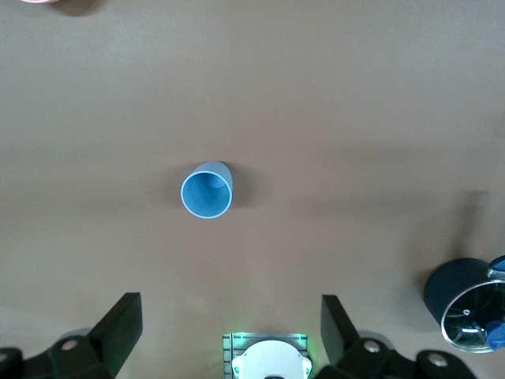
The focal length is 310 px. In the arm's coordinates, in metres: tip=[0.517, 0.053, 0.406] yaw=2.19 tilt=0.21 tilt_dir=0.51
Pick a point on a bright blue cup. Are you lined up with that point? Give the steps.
Bright blue cup: at (207, 189)
Where the gripper would land: (251, 151)
Error right in the image ≈ -0.078 m
Error up in the image ≈ -0.063 m
Image right, in the arm's axes = (cos(yaw), sin(yaw)) = (cos(2.19), sin(2.19)) = (-0.580, 0.814)
Image up, in the arm's axes = (-sin(yaw), cos(yaw)) = (-0.814, -0.580)
Move = error right × image right + error up × image up = -0.078 × (-0.580, 0.814) + (-0.063) × (-0.814, -0.580) = (0.097, -0.027) m
Target = tip + move = (0.517, 0.053) + (0.097, -0.027) = (0.614, 0.026) m
Distance to move = √(0.097² + (-0.027)²) = 0.101 m
Lined up (within 0.02 m)? 0.101 ≥ 0.02, so no
